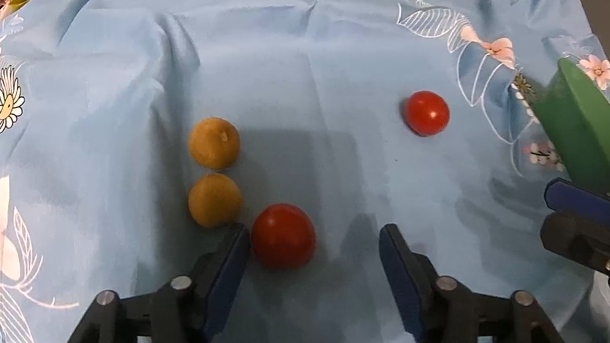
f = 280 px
**Question:** If I'm looking through this camera, how far away is the yellow-green fruit at <214, 197>? (in cm)
**Answer:** 11.2 cm

**Question:** would the red tomato at <282, 234> be more than 4 cm across
(yes/no)
**Answer:** no

